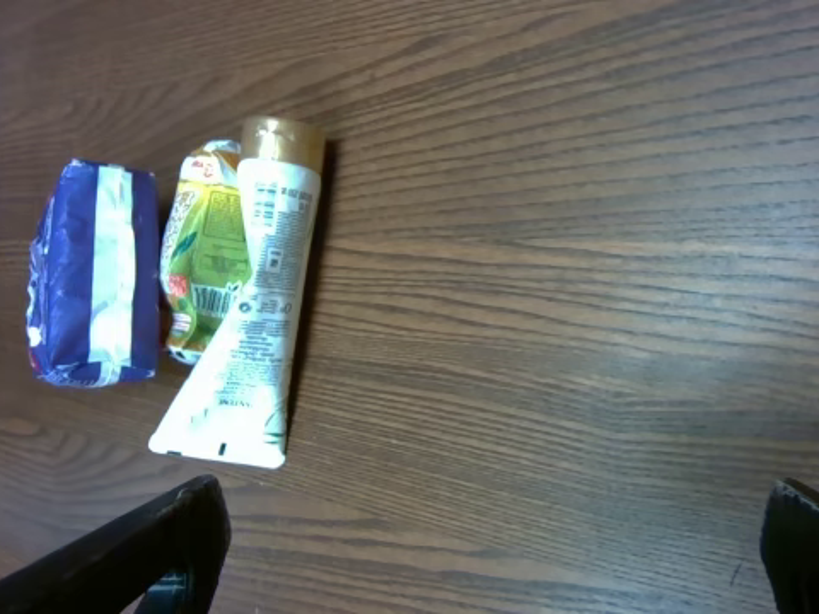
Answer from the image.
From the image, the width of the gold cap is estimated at 0.9 inches.
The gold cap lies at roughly 12.3 inches from the camera.
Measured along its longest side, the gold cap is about 1.8 inches.
